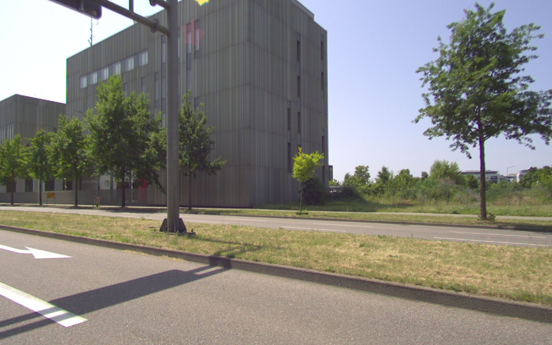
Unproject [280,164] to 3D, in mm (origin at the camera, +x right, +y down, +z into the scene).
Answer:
(375, -900, 39320)

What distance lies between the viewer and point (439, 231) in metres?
14.2

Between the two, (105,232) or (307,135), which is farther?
(307,135)

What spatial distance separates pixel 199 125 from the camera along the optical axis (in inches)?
1222

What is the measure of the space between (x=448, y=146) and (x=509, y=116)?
10.8 ft

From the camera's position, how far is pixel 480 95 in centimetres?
1710

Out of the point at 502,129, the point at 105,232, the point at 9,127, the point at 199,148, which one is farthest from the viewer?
the point at 9,127

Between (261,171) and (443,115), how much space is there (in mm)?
20803

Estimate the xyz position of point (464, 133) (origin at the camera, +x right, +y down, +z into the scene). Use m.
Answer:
(9.77, -1.93, 19.30)

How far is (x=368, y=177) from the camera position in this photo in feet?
185

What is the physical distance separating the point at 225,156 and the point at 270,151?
16.2 ft

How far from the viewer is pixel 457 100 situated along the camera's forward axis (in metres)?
17.9

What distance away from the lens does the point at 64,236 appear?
983 centimetres

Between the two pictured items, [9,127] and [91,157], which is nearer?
[91,157]

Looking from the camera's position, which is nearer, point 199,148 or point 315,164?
point 315,164

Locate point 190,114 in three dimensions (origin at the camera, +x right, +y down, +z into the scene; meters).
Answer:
(-7.23, -4.77, 29.52)

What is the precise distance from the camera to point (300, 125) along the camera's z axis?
4352 centimetres

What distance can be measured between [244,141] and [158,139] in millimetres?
8709

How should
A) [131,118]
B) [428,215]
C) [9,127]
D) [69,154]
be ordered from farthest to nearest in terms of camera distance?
1. [9,127]
2. [69,154]
3. [131,118]
4. [428,215]

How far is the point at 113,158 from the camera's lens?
102ft

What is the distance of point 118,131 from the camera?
31843mm

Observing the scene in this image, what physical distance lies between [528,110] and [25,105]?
83.6 m

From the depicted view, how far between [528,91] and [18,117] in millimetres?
82725
